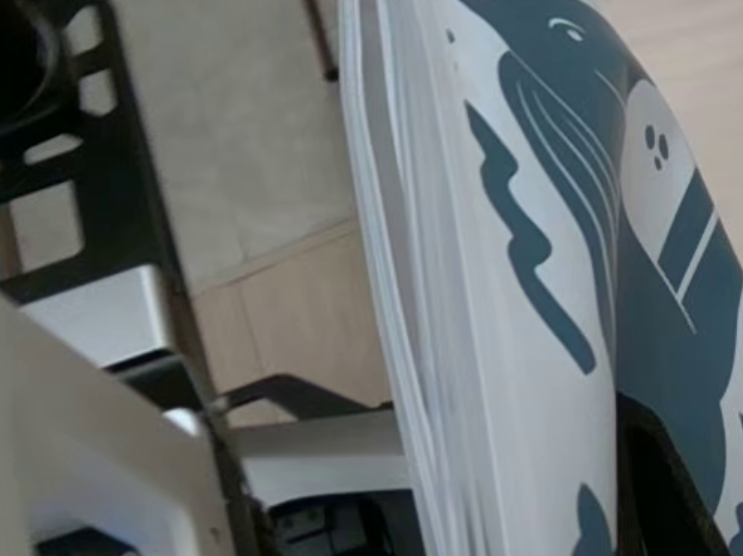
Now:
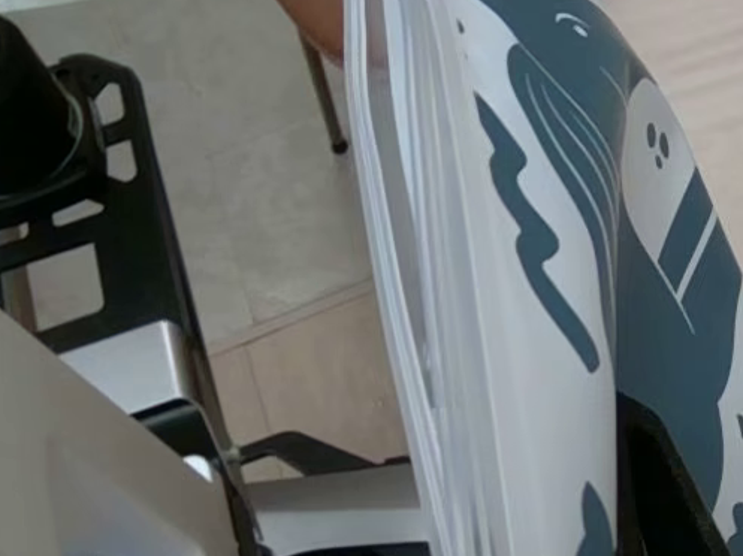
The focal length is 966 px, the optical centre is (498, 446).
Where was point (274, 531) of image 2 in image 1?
[264, 479]
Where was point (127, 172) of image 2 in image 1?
[103, 105]
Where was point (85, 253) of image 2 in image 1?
[62, 192]
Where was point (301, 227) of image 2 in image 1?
[291, 160]
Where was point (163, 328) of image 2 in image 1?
[144, 273]
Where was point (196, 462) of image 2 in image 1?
[179, 416]
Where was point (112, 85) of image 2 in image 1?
[87, 9]
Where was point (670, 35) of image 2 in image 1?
out of view
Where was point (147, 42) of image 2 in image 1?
out of view
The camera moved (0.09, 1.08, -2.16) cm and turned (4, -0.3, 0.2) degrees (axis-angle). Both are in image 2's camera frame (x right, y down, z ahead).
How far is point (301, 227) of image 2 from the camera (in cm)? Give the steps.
Same point in image 1: (291, 160)
Lens distortion: small
Without the rotation = (291, 160) rotated by (-4, 0.3, -0.2) degrees = (299, 233)
Shift in y = 233 - 227 = 6 px, too small to triangulate
Depth by eye ≈ 135.6 cm
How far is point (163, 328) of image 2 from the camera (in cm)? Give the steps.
Same point in image 1: (144, 273)
Lens distortion: small
Without the rotation = (144, 273) rotated by (-4, 0.3, -0.2) degrees = (153, 343)
Shift in y = 343 - 328 = 15 px
Pixels from centre = 343 - 446 = -103 px
Depth = (focal length · move down - pixels from centre · move ahead) / shift = (966 · 1.08 - (-103) · (-2.16)) / 15 = (1043.28 - 222.48) / 15 = 820.8 / 15 = 54.7 cm
